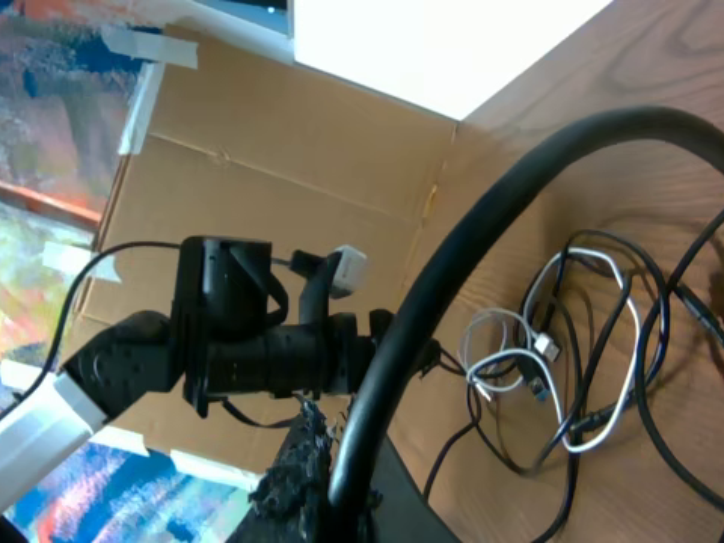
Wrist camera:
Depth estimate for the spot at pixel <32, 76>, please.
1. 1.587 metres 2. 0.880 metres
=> 2
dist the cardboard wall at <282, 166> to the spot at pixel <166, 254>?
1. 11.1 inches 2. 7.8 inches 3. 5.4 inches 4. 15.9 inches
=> 1
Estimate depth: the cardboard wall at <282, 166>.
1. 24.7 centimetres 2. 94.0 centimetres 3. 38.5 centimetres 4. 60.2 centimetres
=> 2
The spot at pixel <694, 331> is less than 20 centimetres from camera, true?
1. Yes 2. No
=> 2
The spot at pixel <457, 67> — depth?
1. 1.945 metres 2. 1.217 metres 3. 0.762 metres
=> 3
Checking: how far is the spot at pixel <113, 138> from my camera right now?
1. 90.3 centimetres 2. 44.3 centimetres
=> 1
